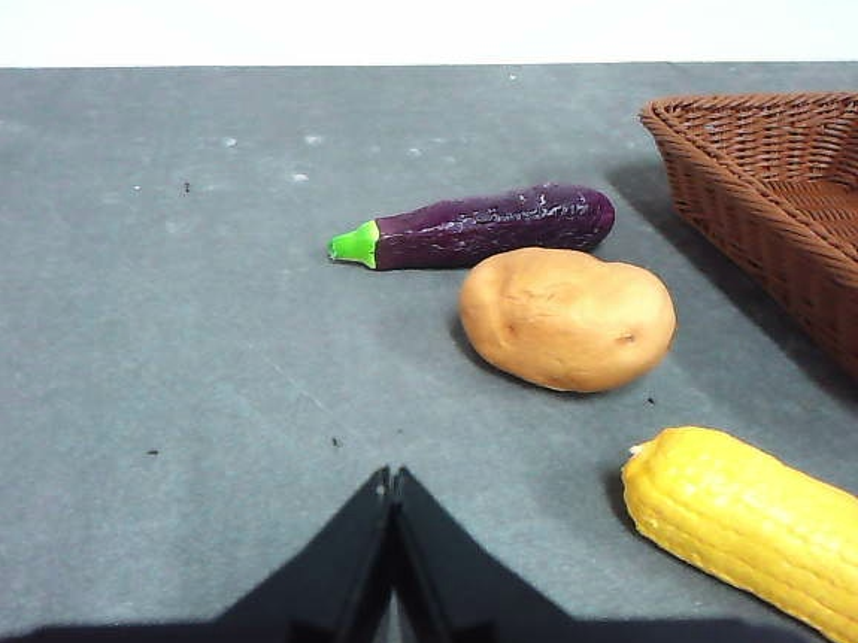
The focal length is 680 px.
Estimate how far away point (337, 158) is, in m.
0.52
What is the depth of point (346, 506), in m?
0.11
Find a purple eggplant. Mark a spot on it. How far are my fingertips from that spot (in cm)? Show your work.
Where the fingertips would meet: at (391, 490), depth ≈ 13.3 cm
Purple eggplant: at (448, 233), depth ≈ 38.2 cm
Ahead = object depth − fingertip depth = 38.2 − 13.3 = 24.9 cm
Right of the fingertips ≈ 3.2 cm
Down from the fingertips ≈ -9.5 cm
Distance = √(ahead² + right² + down²) = √(24.9² + 3.2² + (-9.5)²) = 26.8 cm
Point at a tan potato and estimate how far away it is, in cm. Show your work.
Location: (570, 321)
Edges: (460, 293), (669, 347)
Apparent size = √((669 − 460)² + (347 − 293)²) = 216 px
True size ≈ 9.2 cm
Distance = focal length × true size / apparent size = 680 × 9.2 / 216 = 29.0 cm
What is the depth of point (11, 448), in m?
0.27
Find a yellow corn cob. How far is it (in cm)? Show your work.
Location: (740, 515)
Edges: (728, 582), (790, 469)
Apparent size = √((790 − 728)² + (582 − 469)²) = 129 px
True size ≈ 4.4 cm
Distance = focal length × true size / apparent size = 680 × 4.4 / 129 = 23.2 cm
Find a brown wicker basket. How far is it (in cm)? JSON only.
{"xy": [736, 179], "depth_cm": 36.3}
